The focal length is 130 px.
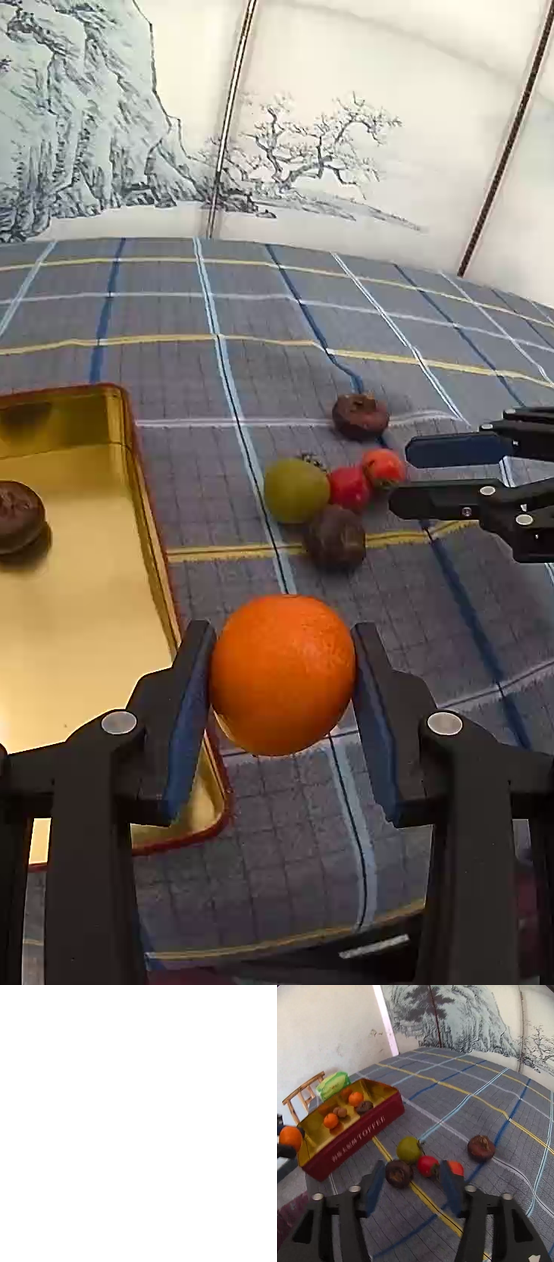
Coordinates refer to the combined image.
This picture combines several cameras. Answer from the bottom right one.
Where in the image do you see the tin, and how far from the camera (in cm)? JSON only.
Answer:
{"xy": [362, 1134], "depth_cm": 21.3}

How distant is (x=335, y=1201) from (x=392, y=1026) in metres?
1.22

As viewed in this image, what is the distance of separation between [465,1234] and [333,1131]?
320 millimetres

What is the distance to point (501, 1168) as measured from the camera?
0.15 meters

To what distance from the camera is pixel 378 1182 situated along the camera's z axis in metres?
0.09

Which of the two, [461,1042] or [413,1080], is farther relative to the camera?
[461,1042]

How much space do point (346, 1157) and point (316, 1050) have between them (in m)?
1.04

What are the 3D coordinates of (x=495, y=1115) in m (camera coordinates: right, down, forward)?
(0.156, -0.017, 0.220)

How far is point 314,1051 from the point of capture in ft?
2.25

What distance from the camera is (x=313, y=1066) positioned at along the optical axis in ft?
2.44

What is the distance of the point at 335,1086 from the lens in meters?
0.40

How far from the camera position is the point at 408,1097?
312 millimetres

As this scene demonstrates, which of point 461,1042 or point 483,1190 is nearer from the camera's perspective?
point 483,1190

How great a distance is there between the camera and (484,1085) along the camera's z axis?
1.025 feet

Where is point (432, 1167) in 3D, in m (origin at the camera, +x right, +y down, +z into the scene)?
(0.021, 0.053, 0.152)

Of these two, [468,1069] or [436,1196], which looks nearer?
[436,1196]

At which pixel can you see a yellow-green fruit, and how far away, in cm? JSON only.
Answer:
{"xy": [409, 1149], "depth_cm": 16.9}

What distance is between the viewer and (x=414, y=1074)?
41.2 centimetres

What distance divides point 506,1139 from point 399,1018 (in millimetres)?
1072
